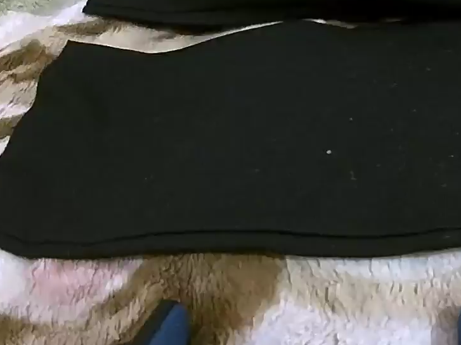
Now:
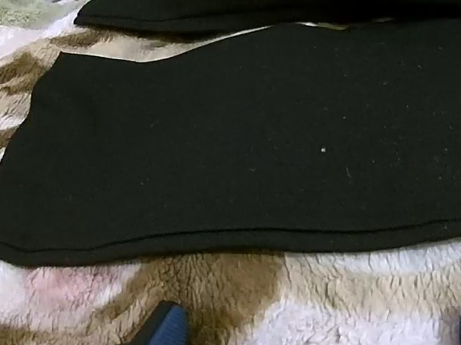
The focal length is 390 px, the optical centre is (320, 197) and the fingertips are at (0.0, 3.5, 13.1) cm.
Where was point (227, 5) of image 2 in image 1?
out of view
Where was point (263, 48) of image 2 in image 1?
[272, 44]
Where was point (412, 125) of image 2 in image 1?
[423, 129]
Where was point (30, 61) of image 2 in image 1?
[37, 49]
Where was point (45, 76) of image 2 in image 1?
[52, 65]
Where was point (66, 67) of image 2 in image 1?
[73, 56]
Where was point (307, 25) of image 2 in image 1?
[317, 22]
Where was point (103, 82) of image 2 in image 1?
[109, 73]
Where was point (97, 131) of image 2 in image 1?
[106, 123]
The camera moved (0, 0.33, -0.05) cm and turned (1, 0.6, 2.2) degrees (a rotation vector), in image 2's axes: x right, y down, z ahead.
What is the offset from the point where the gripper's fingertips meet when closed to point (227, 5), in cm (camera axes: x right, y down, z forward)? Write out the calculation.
In image 1: out of view, so can't triangulate
Estimated depth ≈ 25.0 cm
Right of the camera ≈ -6.7 cm
Down from the camera ≈ -13.8 cm
From the fingertips = (right, down, depth) - fingertips = (-6.7, -13.8, 25.0) - (0.0, 3.5, 13.1) = (-6.7, -17.3, 11.9) cm
Between the fingers? no
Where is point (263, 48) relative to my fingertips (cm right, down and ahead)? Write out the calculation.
In image 1: (272, 44)
Lens distortion: too large to triangulate
Estimated depth ≈ 22.2 cm
Right of the camera ≈ -3.4 cm
Down from the camera ≈ -9.0 cm
From the fingertips = (right, down, depth) - fingertips = (-3.4, -9.0, 22.2) - (0.0, 3.5, 13.1) = (-3.4, -12.5, 9.1) cm
Between the fingers? no
